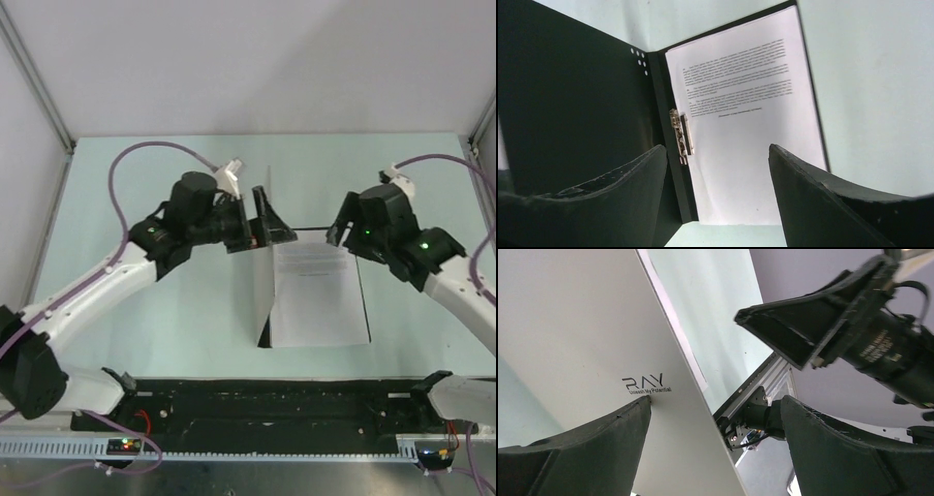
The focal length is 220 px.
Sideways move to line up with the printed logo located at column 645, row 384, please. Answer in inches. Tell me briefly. About 1.8 inches to the left.
